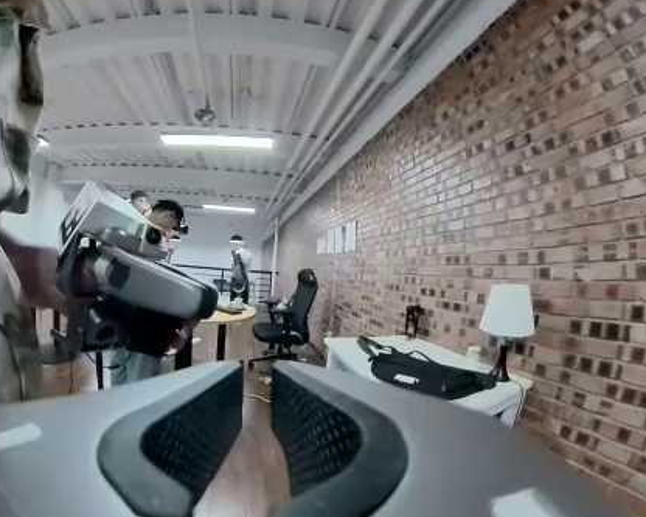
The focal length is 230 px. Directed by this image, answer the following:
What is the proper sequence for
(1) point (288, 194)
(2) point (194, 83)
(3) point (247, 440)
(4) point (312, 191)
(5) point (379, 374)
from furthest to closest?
1. (1) point (288, 194)
2. (4) point (312, 191)
3. (2) point (194, 83)
4. (3) point (247, 440)
5. (5) point (379, 374)

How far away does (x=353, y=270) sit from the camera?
7.600ft

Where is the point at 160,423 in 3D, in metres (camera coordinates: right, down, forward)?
(-0.046, 0.052, 0.052)

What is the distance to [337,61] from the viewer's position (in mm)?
1406

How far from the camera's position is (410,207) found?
5.243 feet

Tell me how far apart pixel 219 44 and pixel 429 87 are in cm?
142.0

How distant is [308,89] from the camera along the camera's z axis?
210.4 centimetres

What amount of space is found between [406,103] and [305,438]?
2011 millimetres

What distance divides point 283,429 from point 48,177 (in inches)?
241.30

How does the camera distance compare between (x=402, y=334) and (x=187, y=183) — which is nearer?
(x=402, y=334)

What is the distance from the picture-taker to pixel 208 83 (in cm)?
182.6

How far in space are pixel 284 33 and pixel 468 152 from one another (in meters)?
1.38

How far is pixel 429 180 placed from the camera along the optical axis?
142.5 cm

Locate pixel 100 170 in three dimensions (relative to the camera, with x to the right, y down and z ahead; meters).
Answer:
(-4.376, -1.822, 3.149)

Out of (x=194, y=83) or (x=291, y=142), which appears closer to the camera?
(x=194, y=83)

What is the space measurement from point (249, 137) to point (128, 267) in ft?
7.44

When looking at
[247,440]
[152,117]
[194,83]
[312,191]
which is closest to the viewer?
[247,440]

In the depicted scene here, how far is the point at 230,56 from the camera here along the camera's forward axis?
1.56 metres

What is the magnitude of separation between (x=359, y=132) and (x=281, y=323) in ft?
7.12

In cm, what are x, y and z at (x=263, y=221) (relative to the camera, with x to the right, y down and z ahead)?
(-123.5, -78.9, 476.5)

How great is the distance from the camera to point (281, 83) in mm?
1983

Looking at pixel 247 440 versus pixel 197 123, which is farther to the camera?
pixel 197 123

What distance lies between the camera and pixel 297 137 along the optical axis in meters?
2.97
